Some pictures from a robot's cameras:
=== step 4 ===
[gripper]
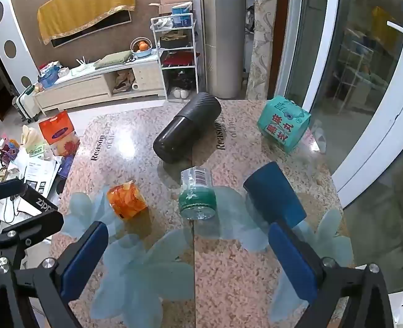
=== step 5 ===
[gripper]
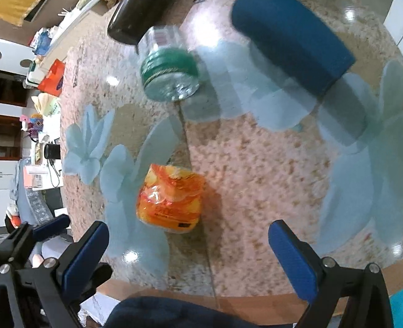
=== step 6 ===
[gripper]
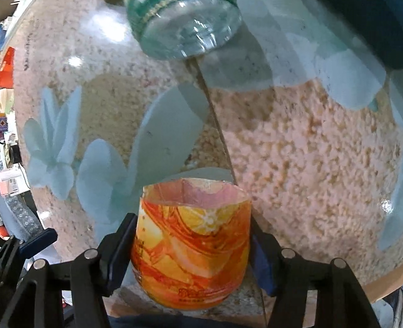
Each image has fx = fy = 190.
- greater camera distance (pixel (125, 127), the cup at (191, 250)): Pixel (125, 127)
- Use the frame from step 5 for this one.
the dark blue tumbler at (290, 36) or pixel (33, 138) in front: The dark blue tumbler at (290, 36)
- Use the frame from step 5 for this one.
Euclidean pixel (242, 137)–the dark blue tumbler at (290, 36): 12 cm
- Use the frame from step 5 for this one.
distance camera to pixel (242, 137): 20 cm
